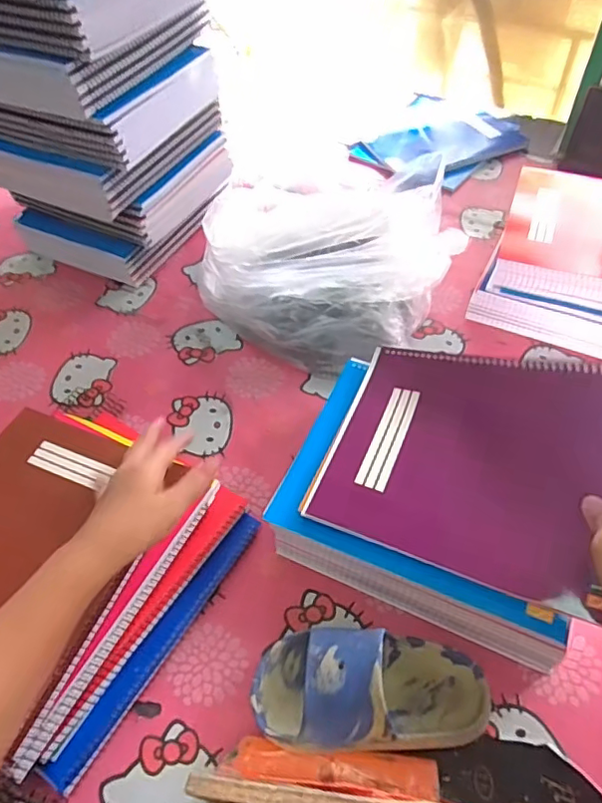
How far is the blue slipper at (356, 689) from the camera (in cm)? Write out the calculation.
Edges: (250, 693), (490, 691)
Actual size across the line of sight ≈ 18.2 cm
Size in pixels = sqrt((490 - 250)^2 + (693 - 691)^2) = 240 px
Focal length ≈ 550 px
Depth = focal length * actual size / size in pixels = 550 * 18.2 / 240 = 41.7 cm
